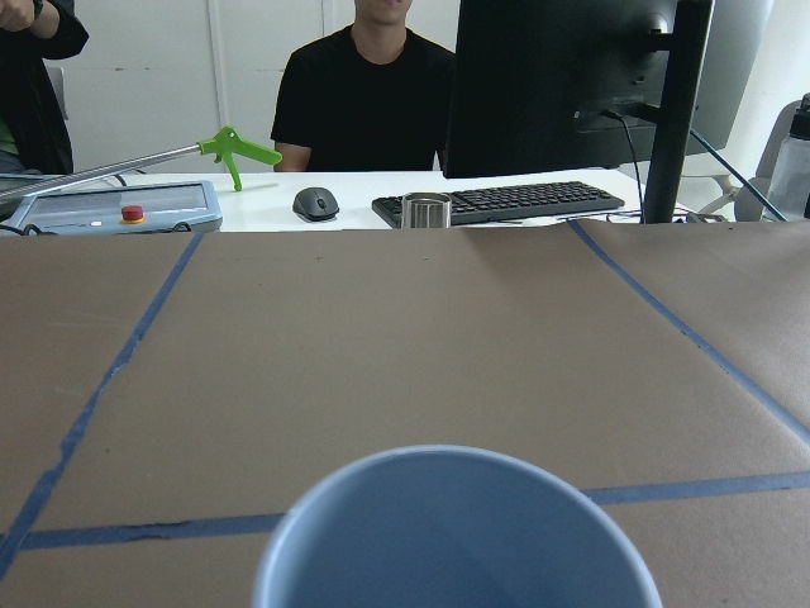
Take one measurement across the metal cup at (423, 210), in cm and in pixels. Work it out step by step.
Physical size ≈ 5.6 cm
Endpoints: (401, 210), (451, 210)
Apparent size = 451 - 401 = 50 px
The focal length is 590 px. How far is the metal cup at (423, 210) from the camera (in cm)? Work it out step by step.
Depth = focal length * physical size / apparent size = 590 * 5.6 / 50 = 66.1 cm
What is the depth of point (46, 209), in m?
0.90
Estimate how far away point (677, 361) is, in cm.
39.6
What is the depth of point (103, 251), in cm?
55.8
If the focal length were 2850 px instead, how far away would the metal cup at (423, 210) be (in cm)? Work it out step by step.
Depth = focal length * physical size / apparent size = 2850 * 5.6 / 50 = 319.2 cm
